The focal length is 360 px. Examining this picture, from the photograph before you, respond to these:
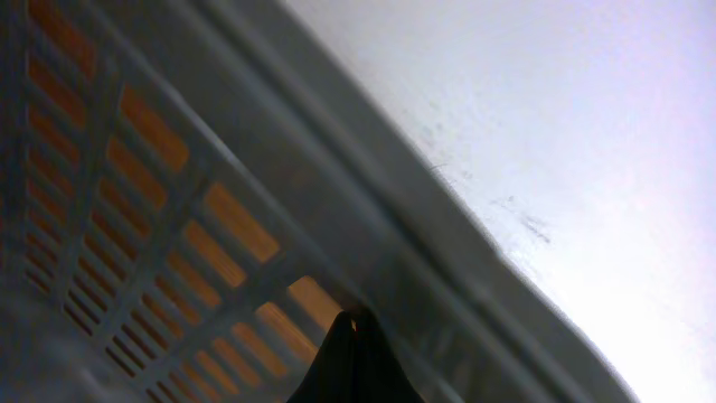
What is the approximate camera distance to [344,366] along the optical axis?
0.222ft

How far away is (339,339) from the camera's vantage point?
0.077 meters

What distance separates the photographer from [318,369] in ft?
0.217
